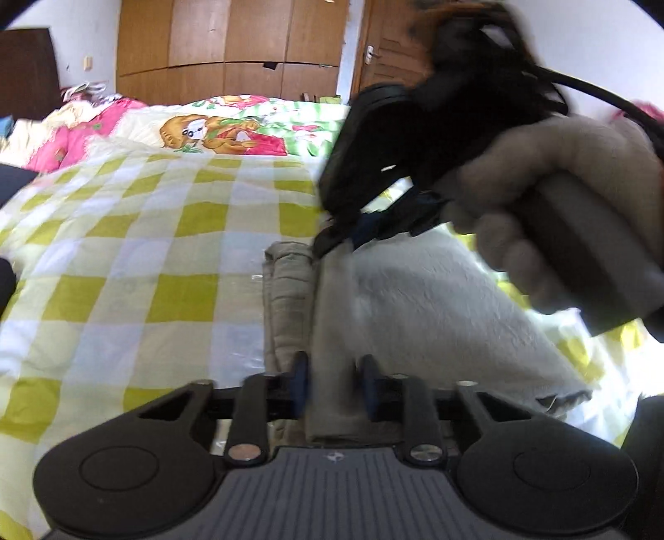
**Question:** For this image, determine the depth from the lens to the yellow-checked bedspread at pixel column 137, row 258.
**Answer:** ~244 millimeters

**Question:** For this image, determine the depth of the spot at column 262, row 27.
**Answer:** ~1510 millimeters

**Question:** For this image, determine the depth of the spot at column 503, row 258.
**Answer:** ~115 millimeters

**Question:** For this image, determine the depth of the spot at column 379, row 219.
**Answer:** ~217 millimeters

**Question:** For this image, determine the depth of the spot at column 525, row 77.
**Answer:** ~84 millimeters

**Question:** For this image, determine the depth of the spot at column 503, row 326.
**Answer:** ~206 millimeters

